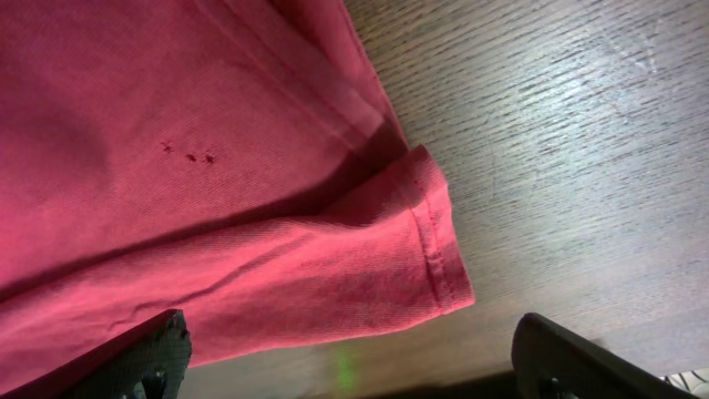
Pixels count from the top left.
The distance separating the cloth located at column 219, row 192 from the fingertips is 74 mm.
